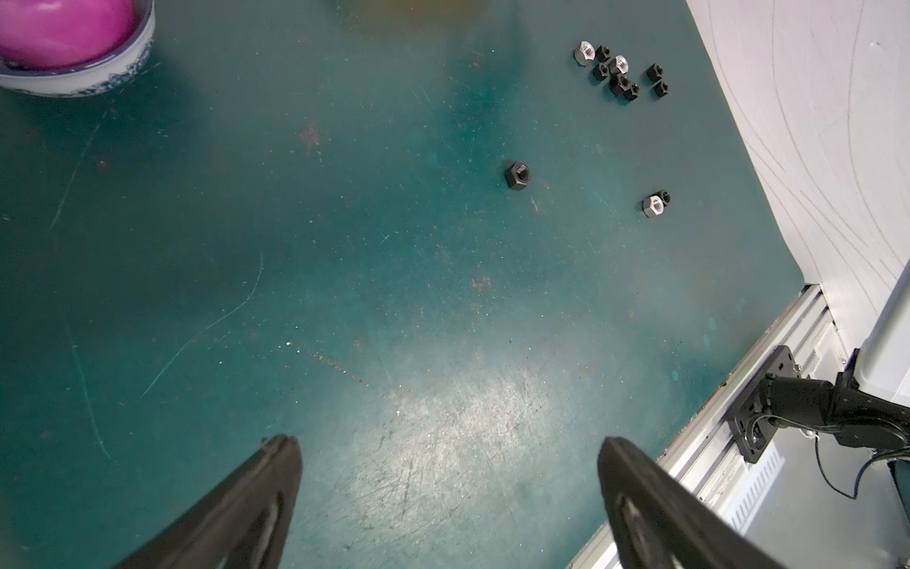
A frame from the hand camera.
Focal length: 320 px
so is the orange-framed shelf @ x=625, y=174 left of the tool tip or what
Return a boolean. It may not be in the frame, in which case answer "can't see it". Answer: can't see it
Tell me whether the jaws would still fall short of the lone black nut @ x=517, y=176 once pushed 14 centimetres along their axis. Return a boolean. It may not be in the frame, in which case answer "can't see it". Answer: true
